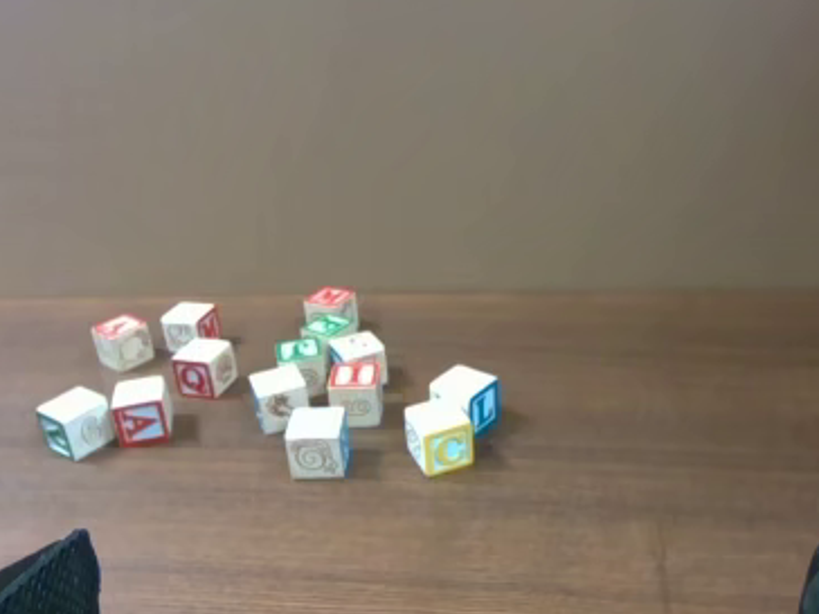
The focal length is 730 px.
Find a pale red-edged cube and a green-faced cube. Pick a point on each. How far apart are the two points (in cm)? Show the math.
Pale red-edged cube: at (203, 360), depth ≈ 48.7 cm
Green-faced cube: at (300, 354), depth ≈ 48.4 cm
Difference across the image ≈ 6.6 cm
Depth difference = 48.7 - 48.4 = 0.3 cm
Total distance = √(difference across the image² + depth difference²) = √(6.6² + 0.3²) = 6.6 cm
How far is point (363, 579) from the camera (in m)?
0.34
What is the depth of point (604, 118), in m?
0.57
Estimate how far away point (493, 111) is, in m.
0.57
